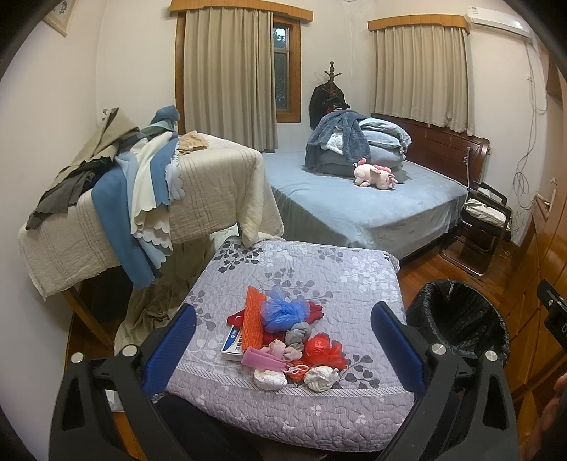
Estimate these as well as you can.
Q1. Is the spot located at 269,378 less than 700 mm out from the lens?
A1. Yes

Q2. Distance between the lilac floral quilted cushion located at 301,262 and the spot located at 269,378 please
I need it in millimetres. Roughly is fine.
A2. 396 mm

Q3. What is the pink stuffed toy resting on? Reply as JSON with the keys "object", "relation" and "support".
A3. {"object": "pink stuffed toy", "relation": "on", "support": "bed"}

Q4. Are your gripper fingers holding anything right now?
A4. No, there is nothing between my gripper fingers.

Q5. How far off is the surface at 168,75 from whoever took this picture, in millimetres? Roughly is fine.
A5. 1636 mm

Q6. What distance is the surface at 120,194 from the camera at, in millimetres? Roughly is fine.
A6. 490 mm

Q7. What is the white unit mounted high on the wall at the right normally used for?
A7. Cooling the room's air

